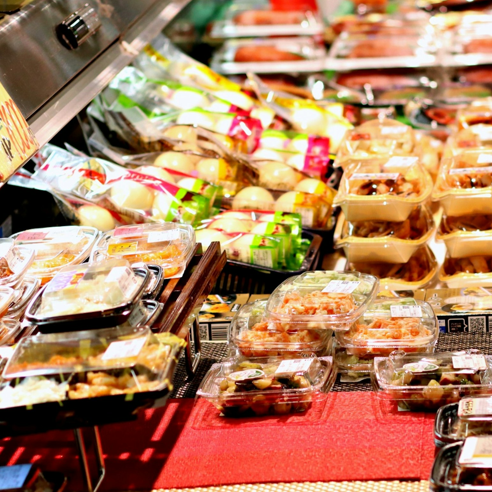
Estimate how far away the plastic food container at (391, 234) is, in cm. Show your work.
Endpoints: (335, 239), (433, 232)
Actual size ≈ 26.9 cm
Apparent size = √((433 - 335)² + (239 - 232)²) = 98 px
Focal length ≈ 1040 px
Distance from the camera = focal length × actual size / apparent size = 1040 × 26.9 / 98 = 285.5 cm
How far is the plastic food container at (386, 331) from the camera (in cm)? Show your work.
Endpoints: (334, 333), (437, 327)
Actual size ≈ 23.7 cm
Apparent size = √((437 - 334)² + (333 - 327)²) = 103 px
Distance from the camera = focal length × actual size / apparent size = 1040 × 23.7 / 103 = 239.3 cm
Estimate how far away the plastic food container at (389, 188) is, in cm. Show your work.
Endpoints: (338, 190), (431, 189)
Actual size ≈ 25.6 cm
Apparent size = √((431 - 338)² + (190 - 189)²) = 93 px
Distance from the camera = focal length × actual size / apparent size = 1040 × 25.6 / 93 = 286.3 cm
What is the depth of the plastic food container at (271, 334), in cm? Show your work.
Endpoints: (228, 331), (332, 331)
Actual size ≈ 24.1 cm
Apparent size = 332 - 228 = 104 px
Distance from the camera = focal length × actual size / apparent size = 1040 × 24.1 / 104 = 241.0 cm
